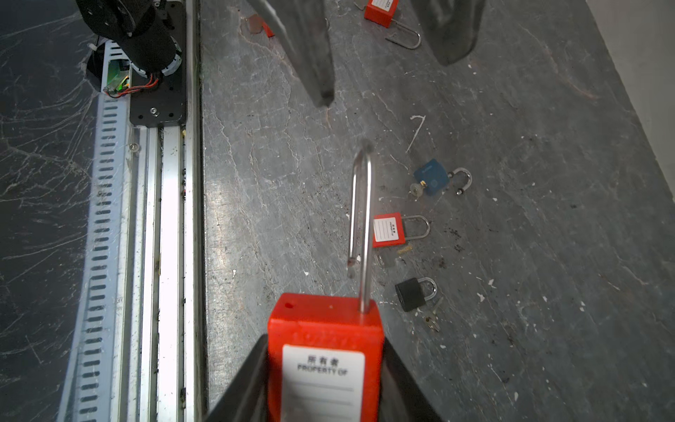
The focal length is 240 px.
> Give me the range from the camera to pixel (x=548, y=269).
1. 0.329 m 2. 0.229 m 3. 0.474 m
1
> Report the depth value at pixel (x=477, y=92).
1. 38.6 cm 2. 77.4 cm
1
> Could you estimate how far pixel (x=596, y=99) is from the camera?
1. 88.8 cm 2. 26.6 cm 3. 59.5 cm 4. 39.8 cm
4
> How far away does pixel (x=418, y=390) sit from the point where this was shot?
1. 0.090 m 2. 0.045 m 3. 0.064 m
3
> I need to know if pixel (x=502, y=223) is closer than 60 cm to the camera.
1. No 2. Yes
2
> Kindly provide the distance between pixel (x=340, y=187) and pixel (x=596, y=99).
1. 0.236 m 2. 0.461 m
2
